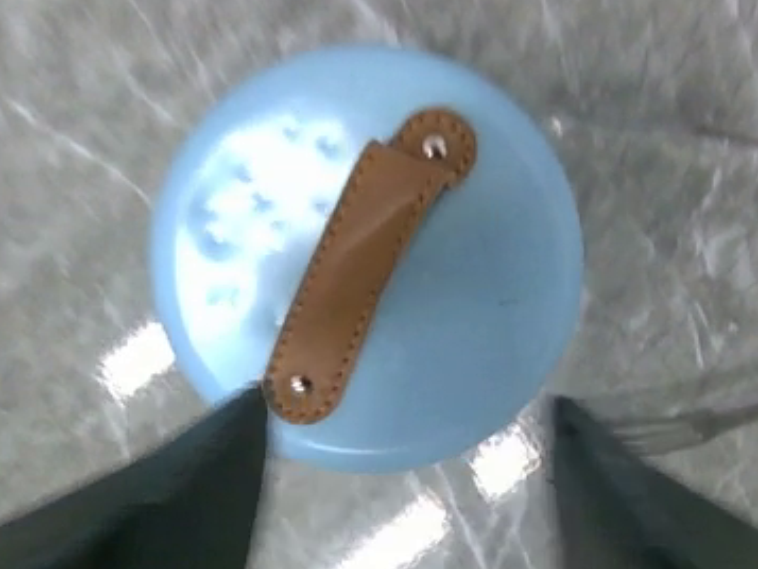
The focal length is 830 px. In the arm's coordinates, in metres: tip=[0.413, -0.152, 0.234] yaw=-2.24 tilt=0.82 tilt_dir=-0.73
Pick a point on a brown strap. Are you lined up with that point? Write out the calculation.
Brown strap: at (398, 177)
Going straight down, the gripper lands at: (406, 374)
Offset right in the image ≈ -0.002 m
Offset up in the image ≈ 0.044 m
Image right, in the arm's axes = (cos(yaw), sin(yaw)) = (cos(-2.24), sin(-2.24)) = (-0.620, -0.784)
Image up, in the arm's axes = (-sin(yaw), cos(yaw)) = (0.784, -0.620)
Move = offset right · image right + offset up · image up = -0.002 · (-0.620, -0.784) + 0.044 · (0.784, -0.620) = (0.036, -0.026) m
Target = tip + move = (0.413, -0.152) + (0.036, -0.026) = (0.449, -0.178) m
Length of the move = √(0.036² + (-0.026)²) = 0.044 m
Lined up (within 0.02 m)? 0.044 ≥ 0.02, so no
